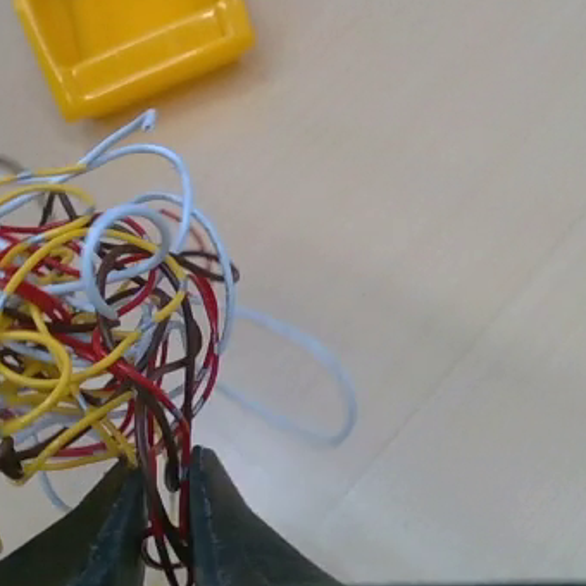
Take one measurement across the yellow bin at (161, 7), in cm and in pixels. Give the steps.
True size ≈ 12.2 cm
Edge pixels: (30, 40), (252, 40)
Size in pixels = 252 − 30 = 222 px
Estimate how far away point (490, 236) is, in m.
0.306
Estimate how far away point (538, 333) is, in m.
0.279
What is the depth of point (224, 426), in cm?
30.5
